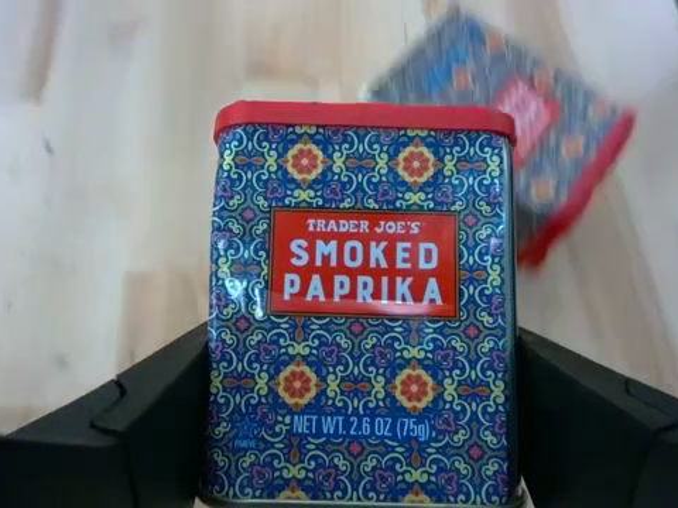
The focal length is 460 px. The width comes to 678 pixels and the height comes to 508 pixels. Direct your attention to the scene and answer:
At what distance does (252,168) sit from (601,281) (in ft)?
0.531

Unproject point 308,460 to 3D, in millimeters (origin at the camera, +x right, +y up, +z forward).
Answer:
(-6, -37, 81)

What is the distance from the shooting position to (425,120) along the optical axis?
0.092 meters

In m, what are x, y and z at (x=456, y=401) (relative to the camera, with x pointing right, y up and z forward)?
(0.021, -0.027, 0.083)

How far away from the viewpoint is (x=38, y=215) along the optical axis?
0.569 ft

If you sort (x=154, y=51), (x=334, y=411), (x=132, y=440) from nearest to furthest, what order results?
(x=132, y=440), (x=334, y=411), (x=154, y=51)

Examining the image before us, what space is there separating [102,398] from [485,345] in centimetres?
6.5

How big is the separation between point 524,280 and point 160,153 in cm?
15.9

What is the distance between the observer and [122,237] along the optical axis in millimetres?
174

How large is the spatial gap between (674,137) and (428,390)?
0.698 feet

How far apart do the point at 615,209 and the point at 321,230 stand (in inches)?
6.68

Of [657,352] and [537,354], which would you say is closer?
[537,354]

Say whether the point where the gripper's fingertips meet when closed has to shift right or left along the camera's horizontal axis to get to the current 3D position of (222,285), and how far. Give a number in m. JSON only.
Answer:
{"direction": "left", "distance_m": 0.026}

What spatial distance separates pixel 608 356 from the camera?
179 millimetres

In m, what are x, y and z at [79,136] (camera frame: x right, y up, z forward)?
(-0.110, 0.050, 0.188)

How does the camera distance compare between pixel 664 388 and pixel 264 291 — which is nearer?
pixel 264 291

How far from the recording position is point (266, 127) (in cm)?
9.0

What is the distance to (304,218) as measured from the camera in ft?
0.289

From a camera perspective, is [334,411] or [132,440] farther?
[334,411]

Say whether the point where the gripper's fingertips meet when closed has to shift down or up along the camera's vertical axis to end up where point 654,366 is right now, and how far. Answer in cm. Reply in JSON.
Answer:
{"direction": "down", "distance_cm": 2.3}

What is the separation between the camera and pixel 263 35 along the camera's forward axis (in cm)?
21.9

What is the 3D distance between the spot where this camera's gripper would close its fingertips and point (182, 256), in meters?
0.094

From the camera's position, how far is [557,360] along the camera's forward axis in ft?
0.272

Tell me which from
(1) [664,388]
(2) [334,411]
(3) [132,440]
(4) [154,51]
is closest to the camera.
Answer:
(3) [132,440]

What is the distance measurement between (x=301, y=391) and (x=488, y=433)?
1.35 inches

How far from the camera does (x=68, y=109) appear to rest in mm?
192

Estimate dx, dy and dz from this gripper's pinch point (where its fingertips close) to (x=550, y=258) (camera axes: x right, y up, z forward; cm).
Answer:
(8.2, 1.8, 8.2)
